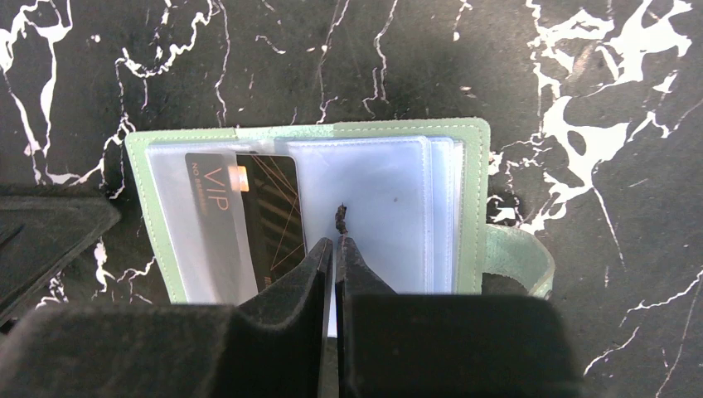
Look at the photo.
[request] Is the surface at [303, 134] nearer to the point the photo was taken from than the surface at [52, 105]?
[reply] yep
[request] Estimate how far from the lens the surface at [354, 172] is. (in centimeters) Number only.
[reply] 14.4
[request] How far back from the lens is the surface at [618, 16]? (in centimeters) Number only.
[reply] 11.0
